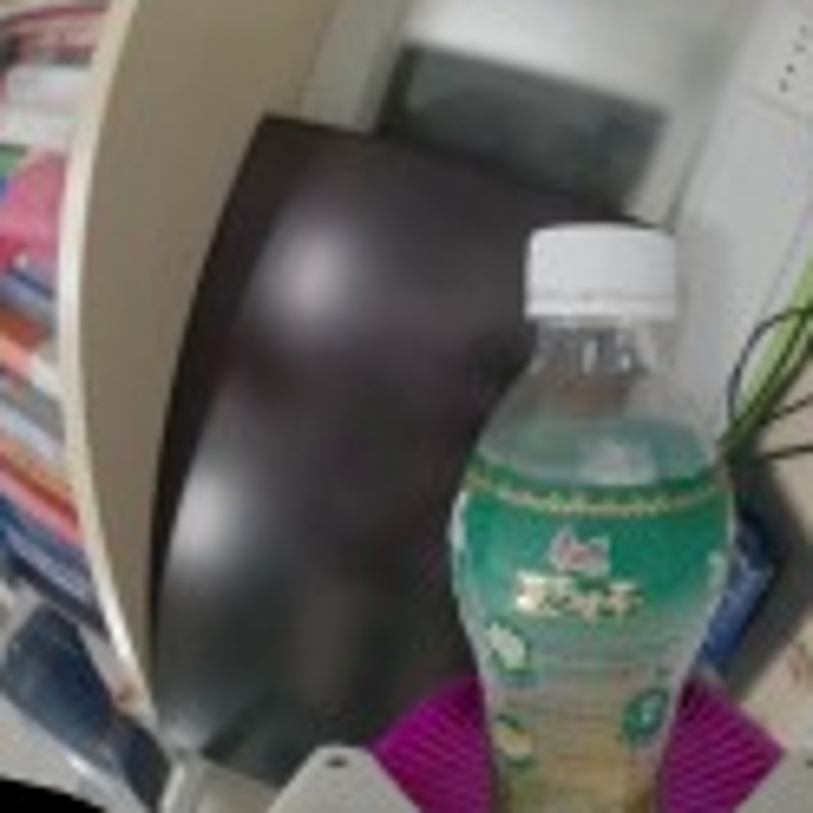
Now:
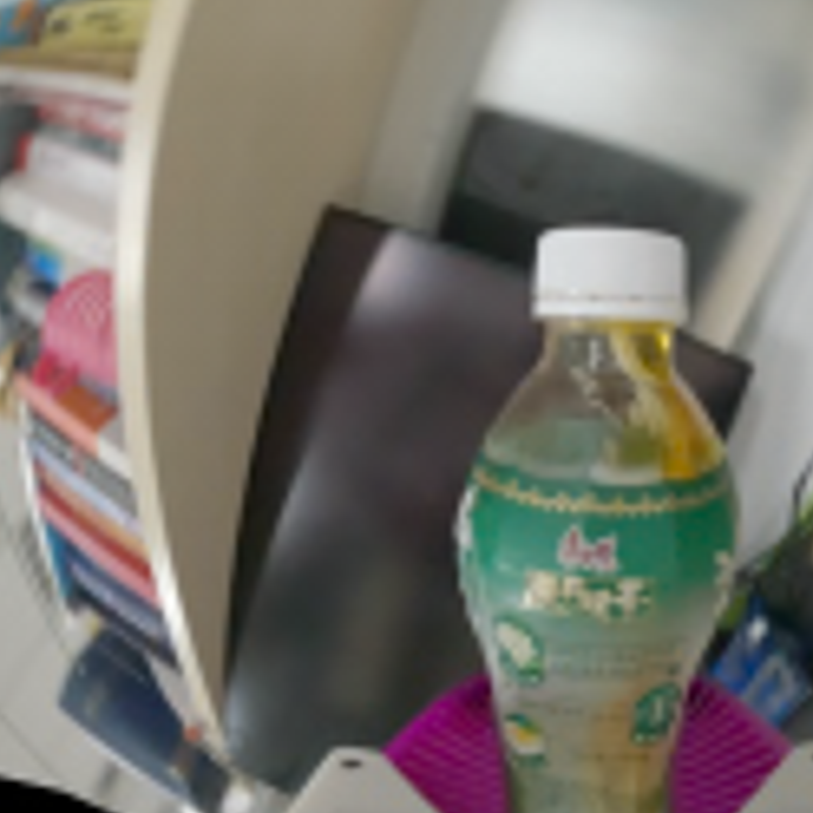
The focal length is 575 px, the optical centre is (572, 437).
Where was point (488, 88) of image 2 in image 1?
[418, 23]
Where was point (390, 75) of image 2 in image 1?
[329, 4]
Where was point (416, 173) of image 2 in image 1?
[348, 91]
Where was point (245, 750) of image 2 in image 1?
[176, 717]
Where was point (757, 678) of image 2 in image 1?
hidden
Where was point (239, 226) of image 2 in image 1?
[187, 104]
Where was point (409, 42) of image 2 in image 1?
out of view
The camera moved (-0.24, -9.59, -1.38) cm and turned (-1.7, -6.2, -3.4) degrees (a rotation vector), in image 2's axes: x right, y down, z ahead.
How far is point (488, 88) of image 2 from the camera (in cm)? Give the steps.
Match in image 1: (418, 23)
Lens distortion: too large to triangulate
Depth ≈ 36.6 cm
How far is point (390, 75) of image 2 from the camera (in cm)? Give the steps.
Match in image 1: (329, 4)
Lens distortion: too large to triangulate
Depth ≈ 33.7 cm
